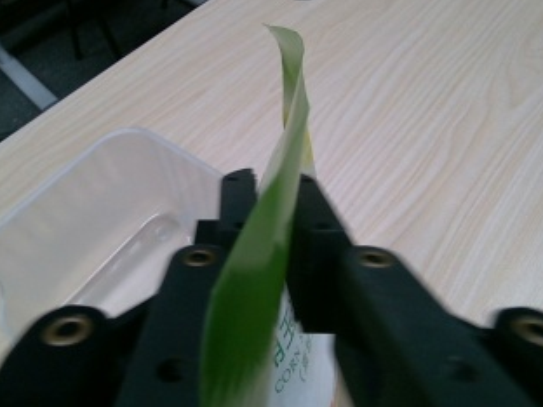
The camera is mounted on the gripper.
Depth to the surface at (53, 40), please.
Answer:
148.7 centimeters.
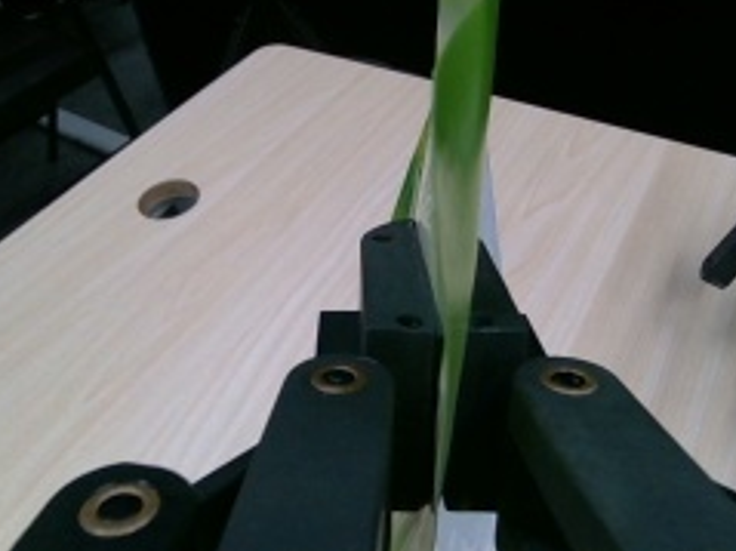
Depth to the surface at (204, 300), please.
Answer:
45.9 centimeters.
